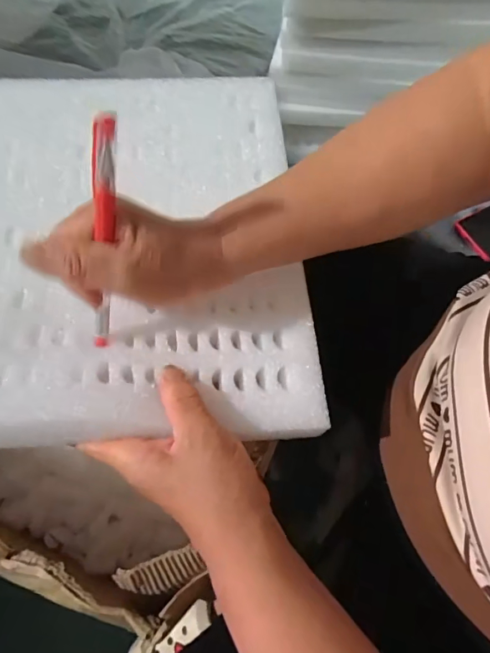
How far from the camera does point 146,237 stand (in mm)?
247

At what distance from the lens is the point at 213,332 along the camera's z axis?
0.315 m

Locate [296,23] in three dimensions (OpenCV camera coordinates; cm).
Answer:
(7.8, -45.7, 66.1)

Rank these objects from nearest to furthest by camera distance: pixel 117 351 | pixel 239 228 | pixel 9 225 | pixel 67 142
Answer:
pixel 239 228 → pixel 117 351 → pixel 9 225 → pixel 67 142

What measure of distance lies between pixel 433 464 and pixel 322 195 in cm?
18.9

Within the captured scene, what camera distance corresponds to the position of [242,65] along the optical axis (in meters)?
1.059

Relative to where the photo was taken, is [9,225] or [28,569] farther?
[9,225]

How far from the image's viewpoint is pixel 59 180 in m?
0.361

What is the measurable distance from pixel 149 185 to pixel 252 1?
42.07 inches

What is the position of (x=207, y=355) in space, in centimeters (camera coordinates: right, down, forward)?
(-2.6, 2.0, 30.4)

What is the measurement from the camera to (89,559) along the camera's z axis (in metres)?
0.469

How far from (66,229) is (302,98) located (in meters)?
0.664

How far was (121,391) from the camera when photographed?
0.920 ft

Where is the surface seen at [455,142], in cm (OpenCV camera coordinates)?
(12.9, -11.3, 26.9)

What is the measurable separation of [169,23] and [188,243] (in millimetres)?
1082

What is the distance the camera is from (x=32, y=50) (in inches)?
40.26

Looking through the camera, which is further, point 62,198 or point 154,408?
point 62,198

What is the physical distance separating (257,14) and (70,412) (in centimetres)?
122.3

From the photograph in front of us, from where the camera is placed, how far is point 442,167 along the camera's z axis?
0.908 ft

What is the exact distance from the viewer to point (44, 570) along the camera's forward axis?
284 millimetres

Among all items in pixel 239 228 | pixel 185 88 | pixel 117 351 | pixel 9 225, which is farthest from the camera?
pixel 185 88

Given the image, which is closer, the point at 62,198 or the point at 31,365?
the point at 31,365

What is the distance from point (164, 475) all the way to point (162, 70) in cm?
96.9
